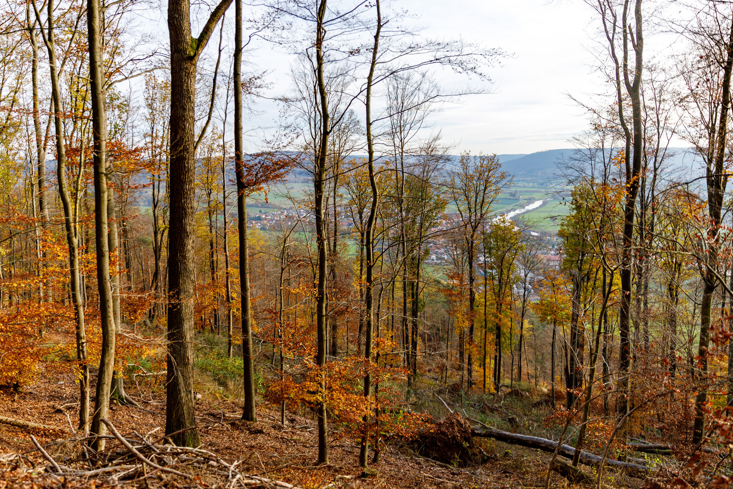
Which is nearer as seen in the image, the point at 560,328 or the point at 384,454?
the point at 384,454

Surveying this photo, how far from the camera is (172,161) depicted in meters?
5.98

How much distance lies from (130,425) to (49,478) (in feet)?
21.1

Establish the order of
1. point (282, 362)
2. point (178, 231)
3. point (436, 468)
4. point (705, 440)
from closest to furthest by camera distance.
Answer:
point (705, 440) → point (178, 231) → point (436, 468) → point (282, 362)

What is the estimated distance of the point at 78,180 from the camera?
786cm

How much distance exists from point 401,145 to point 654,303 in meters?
9.08

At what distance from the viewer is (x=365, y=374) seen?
8140mm

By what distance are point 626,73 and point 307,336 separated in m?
11.4

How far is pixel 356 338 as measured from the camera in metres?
27.0

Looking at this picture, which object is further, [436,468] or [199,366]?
[199,366]

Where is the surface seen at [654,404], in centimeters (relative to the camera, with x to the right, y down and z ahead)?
(520, 289, 750)

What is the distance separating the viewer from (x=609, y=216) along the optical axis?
8470 millimetres

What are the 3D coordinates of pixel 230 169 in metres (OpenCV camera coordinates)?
(-4.31, -2.37, 12.94)

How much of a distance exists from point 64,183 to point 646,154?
17878 mm

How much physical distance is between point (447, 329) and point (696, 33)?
23871 millimetres

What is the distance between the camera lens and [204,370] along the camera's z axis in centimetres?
1405

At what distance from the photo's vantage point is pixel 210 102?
12483mm

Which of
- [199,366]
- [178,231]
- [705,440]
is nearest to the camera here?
[705,440]

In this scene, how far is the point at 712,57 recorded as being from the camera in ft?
29.8

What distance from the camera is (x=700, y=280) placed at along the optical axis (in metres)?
10.1

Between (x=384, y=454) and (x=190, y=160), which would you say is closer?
(x=190, y=160)

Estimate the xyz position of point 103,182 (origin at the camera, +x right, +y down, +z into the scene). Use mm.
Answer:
(-3673, -872, 5691)

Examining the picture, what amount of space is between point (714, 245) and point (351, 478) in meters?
5.31
